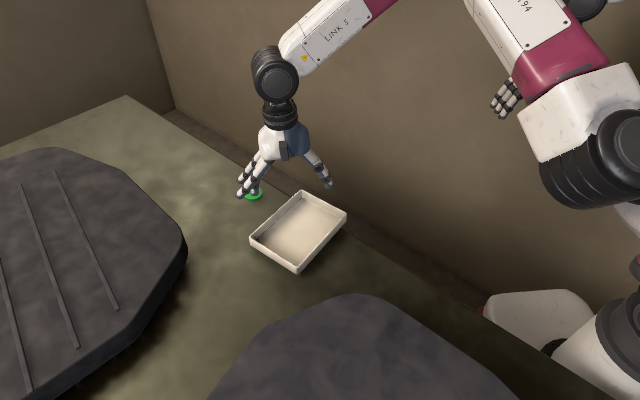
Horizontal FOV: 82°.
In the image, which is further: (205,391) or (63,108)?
(63,108)

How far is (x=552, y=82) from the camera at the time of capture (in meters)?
0.418

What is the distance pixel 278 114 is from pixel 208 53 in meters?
1.524

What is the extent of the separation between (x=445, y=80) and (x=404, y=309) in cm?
79.6

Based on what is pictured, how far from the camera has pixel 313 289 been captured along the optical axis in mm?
711

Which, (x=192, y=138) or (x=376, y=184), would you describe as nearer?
(x=192, y=138)

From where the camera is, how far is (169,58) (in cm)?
219.3

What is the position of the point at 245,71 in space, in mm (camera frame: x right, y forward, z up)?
(-360, 1800, 621)

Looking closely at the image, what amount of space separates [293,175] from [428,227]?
2.602ft

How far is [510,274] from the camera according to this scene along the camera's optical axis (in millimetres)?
1438

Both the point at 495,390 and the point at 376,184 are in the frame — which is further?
the point at 376,184

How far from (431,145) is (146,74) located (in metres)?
1.770

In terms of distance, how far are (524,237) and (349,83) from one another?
2.776 ft

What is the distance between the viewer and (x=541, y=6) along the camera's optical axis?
427mm

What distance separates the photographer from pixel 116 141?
1.015m

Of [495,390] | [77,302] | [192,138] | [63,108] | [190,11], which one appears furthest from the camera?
[63,108]

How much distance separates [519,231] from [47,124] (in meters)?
2.256

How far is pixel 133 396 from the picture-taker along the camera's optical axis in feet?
1.877

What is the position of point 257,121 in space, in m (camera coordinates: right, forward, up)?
(-0.330, 1.967, 0.415)

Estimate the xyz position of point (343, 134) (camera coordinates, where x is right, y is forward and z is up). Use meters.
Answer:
(0.101, 1.605, 0.282)

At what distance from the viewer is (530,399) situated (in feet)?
1.917

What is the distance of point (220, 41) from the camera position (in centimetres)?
179.7

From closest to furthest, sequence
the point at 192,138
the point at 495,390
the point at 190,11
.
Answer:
the point at 495,390, the point at 192,138, the point at 190,11
